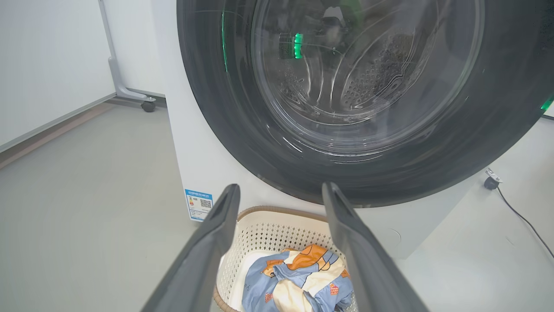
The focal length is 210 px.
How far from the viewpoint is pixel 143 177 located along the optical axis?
0.685 metres

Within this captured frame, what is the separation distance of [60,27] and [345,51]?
100.5 centimetres

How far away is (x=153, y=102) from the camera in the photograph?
1.038 meters

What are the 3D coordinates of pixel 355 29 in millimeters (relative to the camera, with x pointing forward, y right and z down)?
(309, 114, -205)

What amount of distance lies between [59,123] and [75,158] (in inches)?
8.14

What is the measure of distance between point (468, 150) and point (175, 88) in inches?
18.58

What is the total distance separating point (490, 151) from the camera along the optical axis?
0.997 feet

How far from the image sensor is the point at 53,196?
0.573 meters

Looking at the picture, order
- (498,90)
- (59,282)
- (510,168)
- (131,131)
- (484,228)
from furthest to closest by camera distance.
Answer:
(510,168), (131,131), (484,228), (59,282), (498,90)

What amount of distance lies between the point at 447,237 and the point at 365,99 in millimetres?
591

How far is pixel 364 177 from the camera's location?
372 mm

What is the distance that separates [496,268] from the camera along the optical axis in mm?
593

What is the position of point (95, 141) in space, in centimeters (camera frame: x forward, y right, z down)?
(79.9, -70.8, -10.3)

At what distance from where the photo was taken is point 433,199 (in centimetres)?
41.4

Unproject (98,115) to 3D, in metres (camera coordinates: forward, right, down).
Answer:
(0.951, -0.829, -0.241)

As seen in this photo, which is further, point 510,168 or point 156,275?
point 510,168

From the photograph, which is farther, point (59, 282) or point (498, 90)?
point (59, 282)

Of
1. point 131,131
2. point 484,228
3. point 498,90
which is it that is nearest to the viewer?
point 498,90

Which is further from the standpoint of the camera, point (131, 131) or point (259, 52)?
point (131, 131)

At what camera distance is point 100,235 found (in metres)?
0.510

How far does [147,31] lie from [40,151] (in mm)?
609

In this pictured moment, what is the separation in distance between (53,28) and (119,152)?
1.574 ft

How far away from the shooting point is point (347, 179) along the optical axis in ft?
1.242
